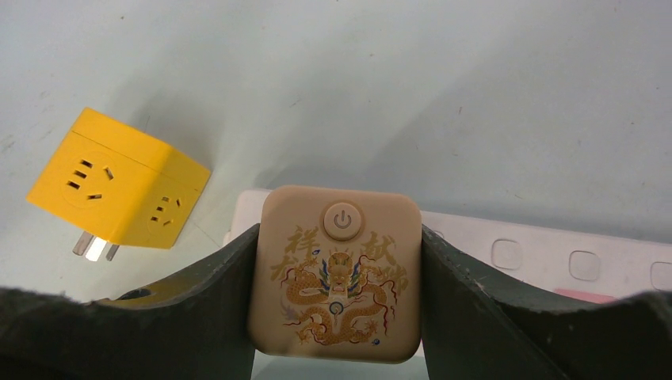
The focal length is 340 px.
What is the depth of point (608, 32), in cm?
24.6
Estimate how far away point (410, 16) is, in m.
0.257
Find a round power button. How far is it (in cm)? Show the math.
Pixel: (341, 217)
Edges: (324, 221), (361, 221)
Apparent size = 361 − 324 = 37 px
True size ≈ 1.2 cm
Distance from the camera = focal length × true size ÷ apparent size = 340 × 1.2 ÷ 37 = 11.0 cm
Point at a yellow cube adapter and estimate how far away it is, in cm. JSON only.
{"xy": [120, 185], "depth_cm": 17.5}
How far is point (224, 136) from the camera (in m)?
0.242
